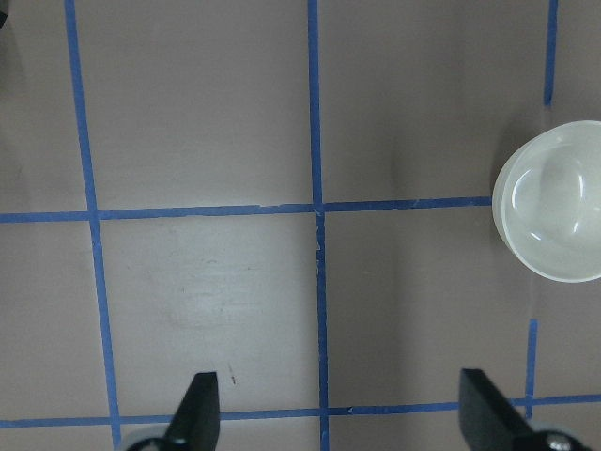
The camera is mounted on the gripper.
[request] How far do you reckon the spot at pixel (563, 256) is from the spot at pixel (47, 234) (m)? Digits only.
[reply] 0.544
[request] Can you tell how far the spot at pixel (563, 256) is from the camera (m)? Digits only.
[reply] 0.453
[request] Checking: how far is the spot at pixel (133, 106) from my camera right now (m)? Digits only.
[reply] 0.443
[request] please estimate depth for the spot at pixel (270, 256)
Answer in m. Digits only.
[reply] 0.472
